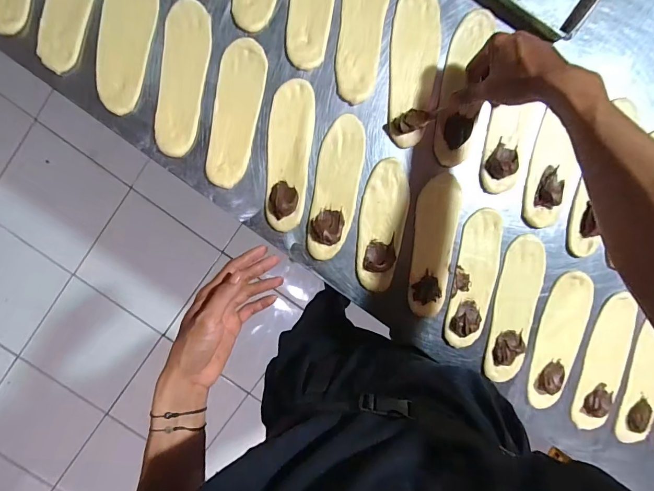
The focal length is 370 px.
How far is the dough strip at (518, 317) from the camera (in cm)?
55.0
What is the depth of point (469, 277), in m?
0.534
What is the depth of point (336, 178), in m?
0.518
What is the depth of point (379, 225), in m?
0.531
